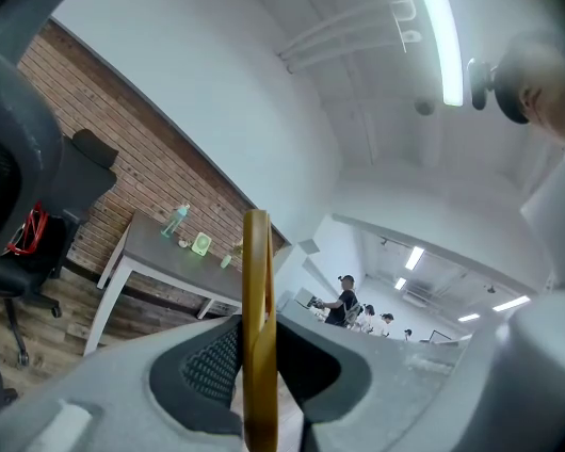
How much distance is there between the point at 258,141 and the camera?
4.755 ft

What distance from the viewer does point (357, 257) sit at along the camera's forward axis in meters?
4.79

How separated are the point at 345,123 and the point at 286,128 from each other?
104.1 cm

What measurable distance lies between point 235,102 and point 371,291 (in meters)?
7.14

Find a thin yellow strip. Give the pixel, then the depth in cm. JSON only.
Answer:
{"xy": [259, 285], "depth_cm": 9.7}

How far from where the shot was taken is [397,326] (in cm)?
470.1

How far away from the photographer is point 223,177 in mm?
1437

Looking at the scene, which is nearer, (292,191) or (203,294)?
(203,294)

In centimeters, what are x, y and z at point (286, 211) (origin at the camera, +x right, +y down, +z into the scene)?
(4.7, -17.8, 198.2)

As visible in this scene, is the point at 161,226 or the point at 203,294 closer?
the point at 203,294

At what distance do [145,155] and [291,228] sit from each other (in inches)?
69.86

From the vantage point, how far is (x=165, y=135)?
98.0 centimetres

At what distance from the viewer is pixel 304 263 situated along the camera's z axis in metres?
2.82

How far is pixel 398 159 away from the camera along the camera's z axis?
2161 mm

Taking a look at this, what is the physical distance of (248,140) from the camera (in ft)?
4.52

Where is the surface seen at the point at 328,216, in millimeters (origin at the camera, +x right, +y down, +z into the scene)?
(680, -136, 2348)

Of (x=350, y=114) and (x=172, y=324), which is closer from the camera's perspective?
(x=172, y=324)

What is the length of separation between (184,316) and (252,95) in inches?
93.49
